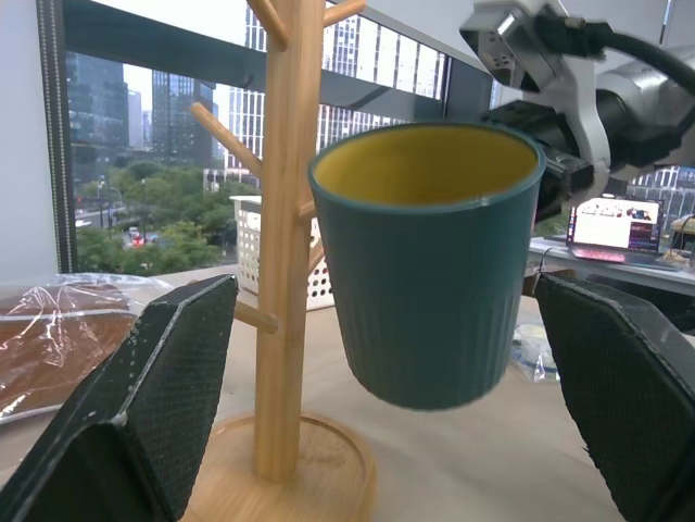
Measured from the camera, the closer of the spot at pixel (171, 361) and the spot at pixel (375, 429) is the spot at pixel (171, 361).
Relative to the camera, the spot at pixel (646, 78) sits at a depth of 0.239m.
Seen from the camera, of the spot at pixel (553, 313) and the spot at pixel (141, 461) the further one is the spot at pixel (553, 313).
